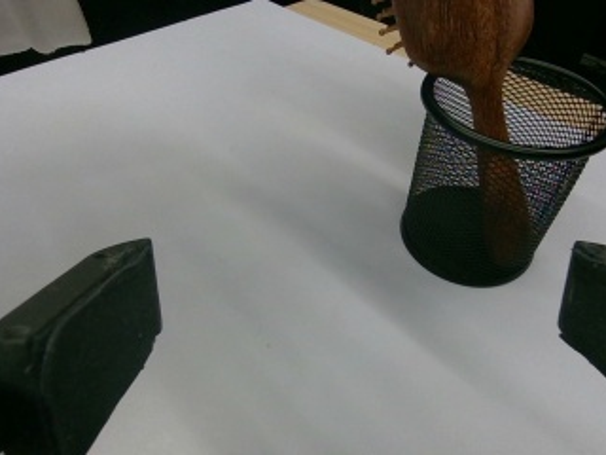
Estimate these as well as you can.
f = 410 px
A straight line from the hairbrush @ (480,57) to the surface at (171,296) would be 20 cm long.
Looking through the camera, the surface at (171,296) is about 24 cm away.
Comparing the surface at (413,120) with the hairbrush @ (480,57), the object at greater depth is the surface at (413,120).
